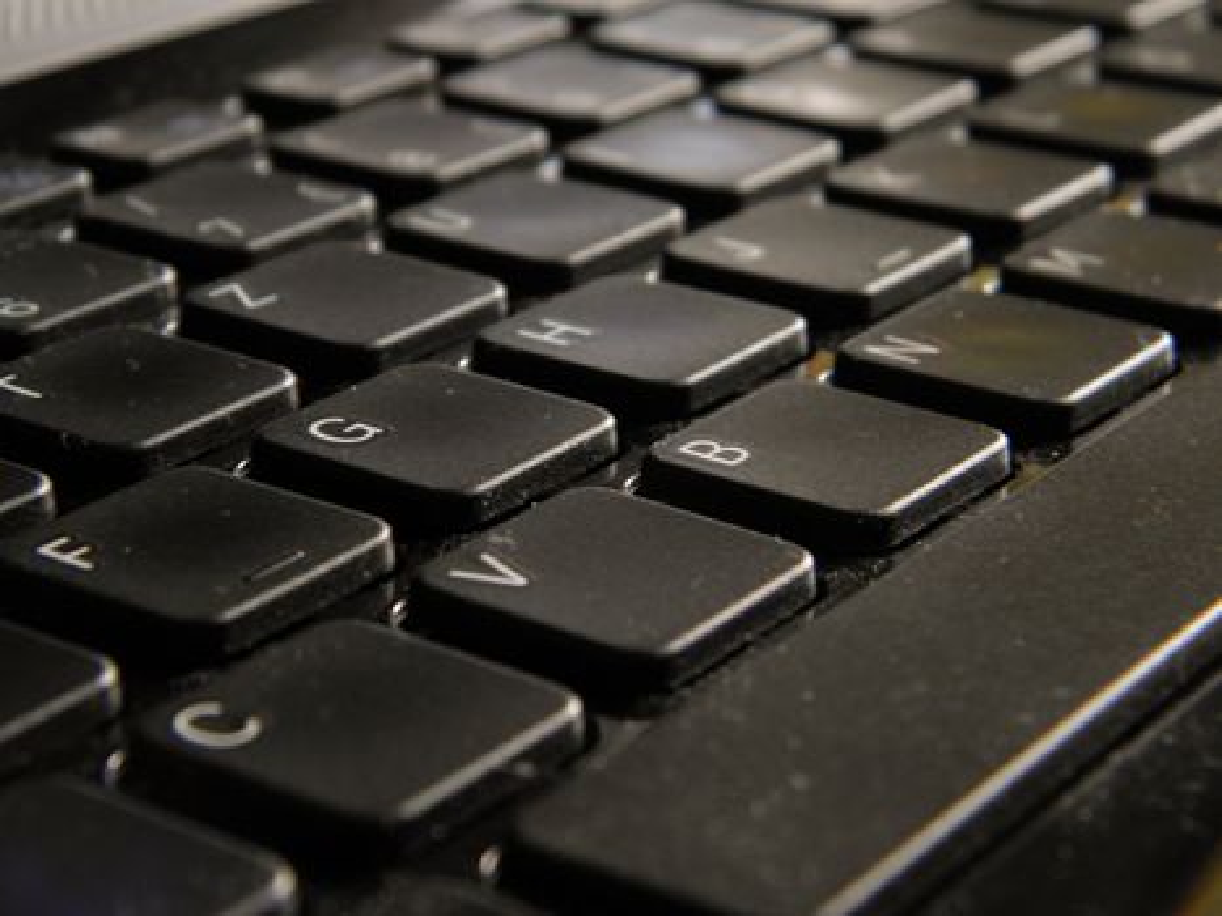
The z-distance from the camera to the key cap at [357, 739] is 14 cm.
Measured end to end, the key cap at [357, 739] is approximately 2 cm.
